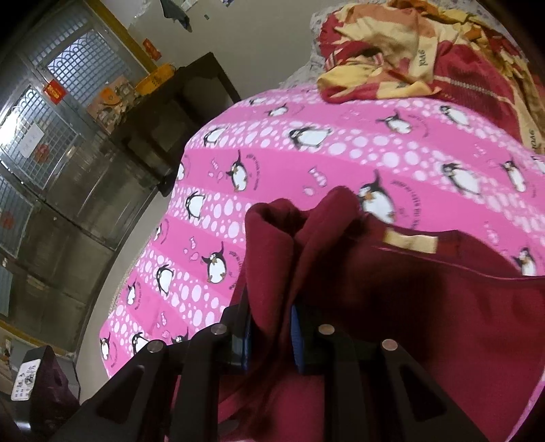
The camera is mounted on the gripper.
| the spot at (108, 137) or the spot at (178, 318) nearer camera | spot at (178, 318) |
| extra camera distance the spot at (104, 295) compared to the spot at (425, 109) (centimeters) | 138.3 |
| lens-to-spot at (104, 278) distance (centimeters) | 169.5 |
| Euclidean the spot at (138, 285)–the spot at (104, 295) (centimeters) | 195.1 |
